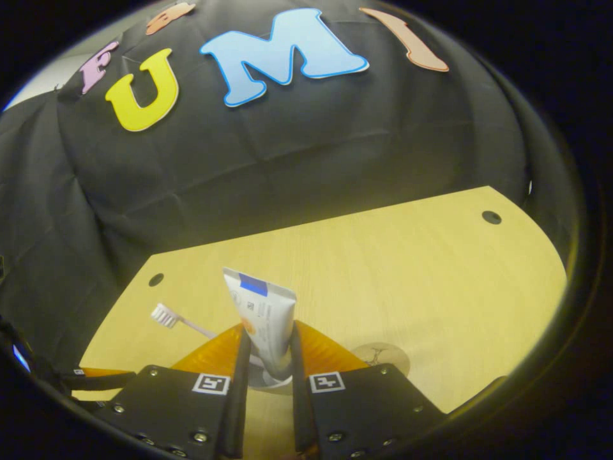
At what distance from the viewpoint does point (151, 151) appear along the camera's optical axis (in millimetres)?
447

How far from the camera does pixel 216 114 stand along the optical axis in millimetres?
403

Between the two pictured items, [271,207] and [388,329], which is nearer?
[388,329]

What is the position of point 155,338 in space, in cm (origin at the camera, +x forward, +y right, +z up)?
(25.2, -26.9, -23.1)

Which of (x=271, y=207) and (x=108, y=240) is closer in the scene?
(x=271, y=207)

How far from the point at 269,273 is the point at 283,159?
302 mm

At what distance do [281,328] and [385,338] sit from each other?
17.8 cm

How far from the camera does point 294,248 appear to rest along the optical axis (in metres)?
0.438

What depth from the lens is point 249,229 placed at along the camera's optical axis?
22.70 inches

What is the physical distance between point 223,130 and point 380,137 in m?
0.379

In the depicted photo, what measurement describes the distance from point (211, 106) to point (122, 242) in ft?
2.507

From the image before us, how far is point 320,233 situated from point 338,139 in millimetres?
249

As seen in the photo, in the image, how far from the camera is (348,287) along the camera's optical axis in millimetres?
303

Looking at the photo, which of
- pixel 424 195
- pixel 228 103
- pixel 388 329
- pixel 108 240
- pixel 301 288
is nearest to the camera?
pixel 388 329

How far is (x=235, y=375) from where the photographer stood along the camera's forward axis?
0.068 m

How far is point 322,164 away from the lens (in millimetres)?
465

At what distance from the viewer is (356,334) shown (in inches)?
8.83

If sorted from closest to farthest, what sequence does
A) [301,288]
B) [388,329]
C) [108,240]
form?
[388,329]
[301,288]
[108,240]

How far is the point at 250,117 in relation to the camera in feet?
1.344

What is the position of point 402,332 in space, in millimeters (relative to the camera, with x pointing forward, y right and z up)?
(206, 126, -139)

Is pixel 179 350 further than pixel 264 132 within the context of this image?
No

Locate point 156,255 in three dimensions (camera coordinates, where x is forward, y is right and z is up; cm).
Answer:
(59.5, -54.1, -10.3)

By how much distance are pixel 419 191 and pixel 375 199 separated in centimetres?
12.7
